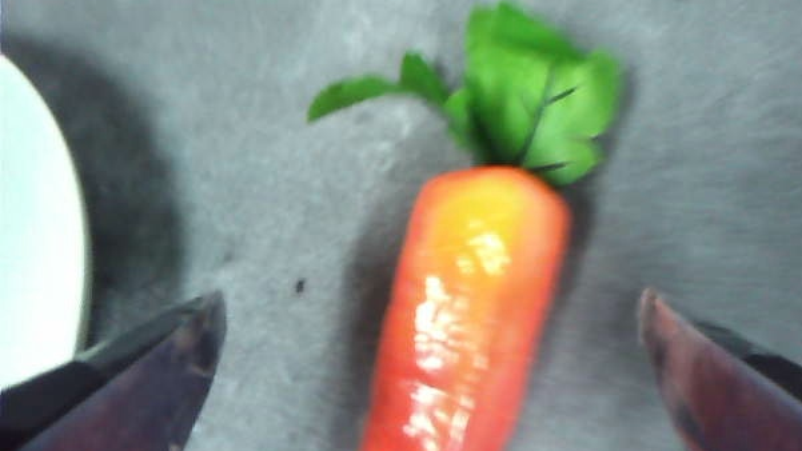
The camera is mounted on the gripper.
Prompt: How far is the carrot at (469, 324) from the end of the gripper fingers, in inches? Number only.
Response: 0.3

